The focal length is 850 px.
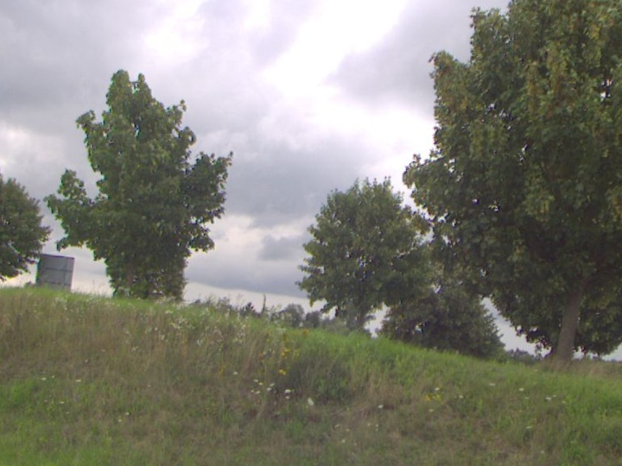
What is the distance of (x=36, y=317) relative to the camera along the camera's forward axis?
43.5 feet

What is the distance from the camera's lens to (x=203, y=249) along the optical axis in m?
22.4

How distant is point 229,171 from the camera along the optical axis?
2294cm

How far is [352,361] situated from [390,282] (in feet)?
109

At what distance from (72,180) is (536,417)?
16.4 meters

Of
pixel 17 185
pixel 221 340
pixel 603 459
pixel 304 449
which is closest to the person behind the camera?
pixel 603 459

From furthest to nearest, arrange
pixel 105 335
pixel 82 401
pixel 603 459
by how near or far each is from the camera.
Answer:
1. pixel 105 335
2. pixel 82 401
3. pixel 603 459

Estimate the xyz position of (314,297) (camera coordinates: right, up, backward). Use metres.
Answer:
(0.22, -3.24, -44.50)

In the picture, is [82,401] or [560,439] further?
[82,401]

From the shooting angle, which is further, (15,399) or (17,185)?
(17,185)

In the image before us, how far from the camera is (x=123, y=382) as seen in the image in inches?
427

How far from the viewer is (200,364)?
1079cm

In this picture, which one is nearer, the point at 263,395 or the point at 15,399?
the point at 263,395

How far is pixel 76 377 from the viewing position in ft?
37.1

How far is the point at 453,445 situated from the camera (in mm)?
7960

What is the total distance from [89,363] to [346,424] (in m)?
4.40

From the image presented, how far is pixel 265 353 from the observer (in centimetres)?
1049

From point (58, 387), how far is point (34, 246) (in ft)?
181

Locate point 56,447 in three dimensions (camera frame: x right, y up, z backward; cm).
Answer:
(-286, -231, -938)

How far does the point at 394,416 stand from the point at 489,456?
1.27 meters

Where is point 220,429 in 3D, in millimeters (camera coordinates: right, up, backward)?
(-1007, -2101, -9312)

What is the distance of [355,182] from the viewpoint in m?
44.5

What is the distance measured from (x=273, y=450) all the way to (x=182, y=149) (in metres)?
14.2
